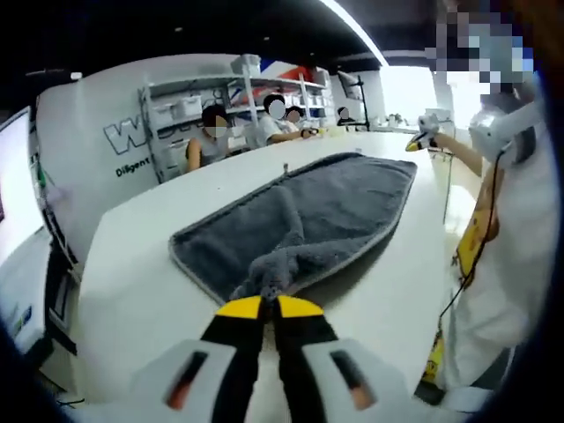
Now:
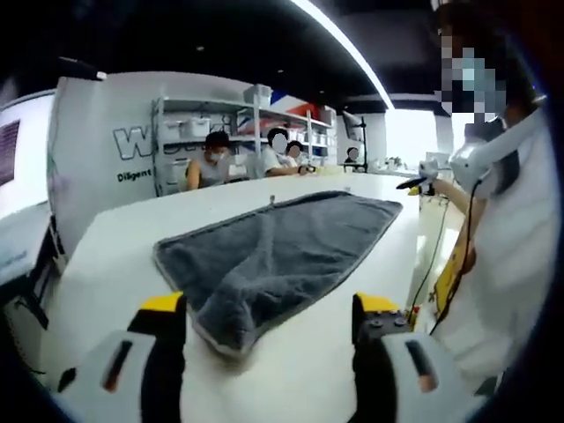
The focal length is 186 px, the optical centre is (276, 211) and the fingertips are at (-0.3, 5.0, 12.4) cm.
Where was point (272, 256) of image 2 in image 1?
[304, 231]
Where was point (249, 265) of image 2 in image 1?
[282, 247]
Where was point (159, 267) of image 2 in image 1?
[181, 266]
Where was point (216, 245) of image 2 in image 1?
[238, 229]
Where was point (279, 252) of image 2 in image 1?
[309, 229]
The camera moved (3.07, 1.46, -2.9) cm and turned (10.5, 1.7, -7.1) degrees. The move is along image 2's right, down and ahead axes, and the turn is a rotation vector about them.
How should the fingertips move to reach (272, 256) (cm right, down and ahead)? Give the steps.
Match in image 1: (304, 231)
Lens distortion: small
Without the rotation = (304, 231) rotated by (-10.5, -1.7, 7.1) degrees = (294, 269)
Parallax in x = 294 - 272 = 22 px
Pixels from centre = 294 - 276 = 18 px
Depth = (focal length · move right - pixels from centre · move ahead) / parallax = (186 · 3.07 - 18 · (-2.9)) / 22 = (571.02 - (-52.2)) / 22 = 623.22 / 22 = 28.3 cm
Right of the camera = (x - centre x) · depth / focal length = (272 - 276) · 28.3 / 186 = -0.6 cm
Down from the camera = (y - centre y) · depth / focal length = (256 - 211) · 28.3 / 186 = 6.8 cm
Offset = (right, down, depth) - fingertips = (-0.6, 6.8, 28.3) - (-0.3, 5.0, 12.4) = (-0.3, 1.8, 15.9) cm
Is that point where the fingertips would close? no
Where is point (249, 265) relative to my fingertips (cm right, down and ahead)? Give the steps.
Match in image 1: (282, 247)
Lens distortion: small
Without the rotation = (282, 247) rotated by (-10.5, -1.7, 7.1) degrees = (270, 284)
Parallax in x = 270 - 249 = 21 px
Pixels from centre = 270 - 276 = -6 px
Depth = (focal length · move right - pixels from centre · move ahead) / parallax = (186 · 3.07 - (-6) · (-2.9)) / 21 = (571.02 - 17.4) / 21 = 553.62 / 21 = 26.4 cm
Right of the camera ≈ -3.9 cm
Down from the camera ≈ 7.9 cm
Offset = (right, down, depth) - fingertips = (-3.9, 7.9, 26.4) - (-0.3, 5.0, 12.4) = (-3.6, 2.9, 14.0) cm
Is that point where the fingertips would close? no
